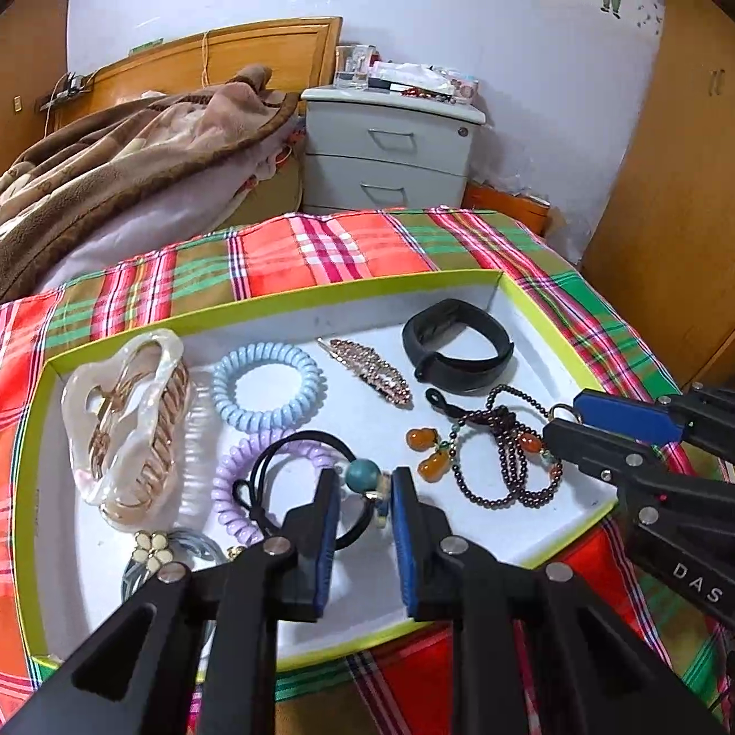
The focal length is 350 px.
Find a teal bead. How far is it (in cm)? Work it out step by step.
Pixel: (363, 475)
Endpoints: (346, 470), (379, 481)
Span in pixels = √((379 - 346)² + (481 - 470)²) = 35 px
Physical span ≈ 1.3 cm
Distance from the camera = focal length · physical span / span in pixels = 350 · 1.3 / 35 = 13.0 cm
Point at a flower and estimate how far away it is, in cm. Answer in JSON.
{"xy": [152, 552], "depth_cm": 10.3}
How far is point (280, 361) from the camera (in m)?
0.178
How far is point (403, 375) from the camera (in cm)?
18.1
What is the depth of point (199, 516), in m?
0.127
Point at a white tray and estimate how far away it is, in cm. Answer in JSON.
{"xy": [366, 613], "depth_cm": 11.2}
